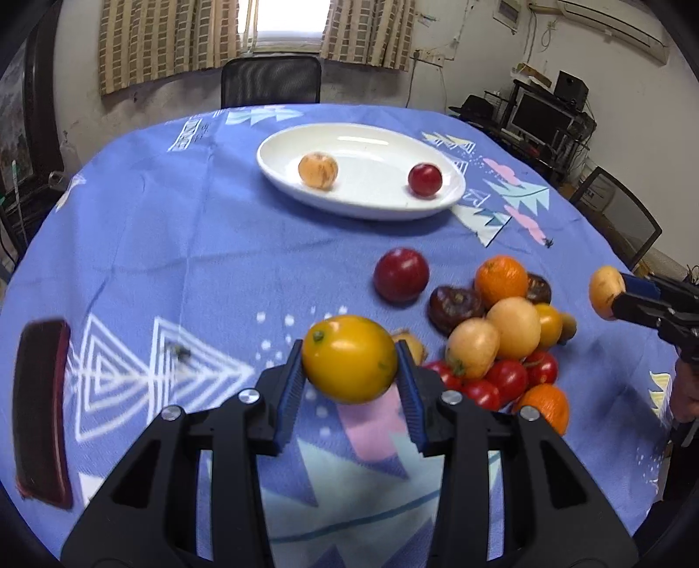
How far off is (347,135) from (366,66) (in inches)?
45.65

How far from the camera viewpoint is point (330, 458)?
0.117 meters

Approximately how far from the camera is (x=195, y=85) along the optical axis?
0.867m

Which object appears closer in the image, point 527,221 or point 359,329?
point 359,329

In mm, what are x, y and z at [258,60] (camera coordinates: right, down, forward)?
(-372, -892, 787)

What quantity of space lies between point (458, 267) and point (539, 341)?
0.335 ft

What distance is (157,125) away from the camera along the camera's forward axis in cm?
42.6

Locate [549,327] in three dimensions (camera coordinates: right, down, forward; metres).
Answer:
(0.155, 0.039, 0.163)

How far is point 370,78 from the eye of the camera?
116.7cm

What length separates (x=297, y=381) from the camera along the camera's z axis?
0.094 meters

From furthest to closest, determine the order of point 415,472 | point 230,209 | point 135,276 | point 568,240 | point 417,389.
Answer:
point 568,240 → point 230,209 → point 135,276 → point 415,472 → point 417,389

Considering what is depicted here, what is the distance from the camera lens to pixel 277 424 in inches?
2.63

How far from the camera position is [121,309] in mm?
146

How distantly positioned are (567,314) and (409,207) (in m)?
0.183

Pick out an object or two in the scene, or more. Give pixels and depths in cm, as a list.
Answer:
- blue cloth tabletop (175, 240): 20.4 cm
- round yellow fruit (350, 358): 9.3 cm

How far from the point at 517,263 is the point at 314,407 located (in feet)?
0.617

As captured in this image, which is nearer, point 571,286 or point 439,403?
point 439,403

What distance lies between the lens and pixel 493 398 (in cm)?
12.7
